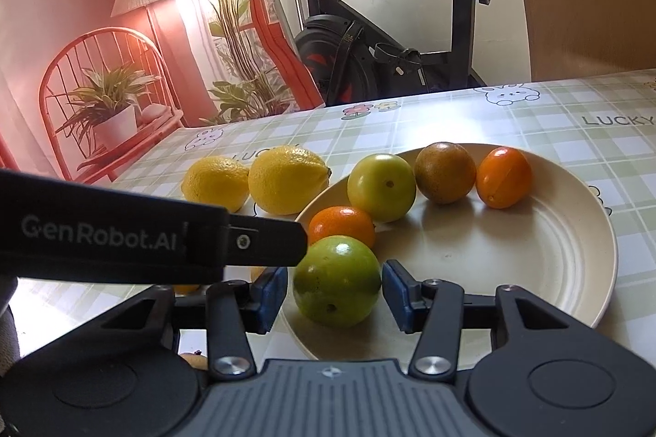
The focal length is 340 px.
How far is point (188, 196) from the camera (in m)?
0.28
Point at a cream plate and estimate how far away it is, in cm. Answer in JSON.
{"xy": [554, 245], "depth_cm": 16.3}
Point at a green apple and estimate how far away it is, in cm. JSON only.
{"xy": [380, 185], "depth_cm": 20.6}
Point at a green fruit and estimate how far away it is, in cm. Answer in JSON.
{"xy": [337, 276], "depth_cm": 15.0}
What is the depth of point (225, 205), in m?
0.28
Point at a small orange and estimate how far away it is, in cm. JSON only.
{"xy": [503, 173], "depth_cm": 19.0}
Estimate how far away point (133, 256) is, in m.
0.07
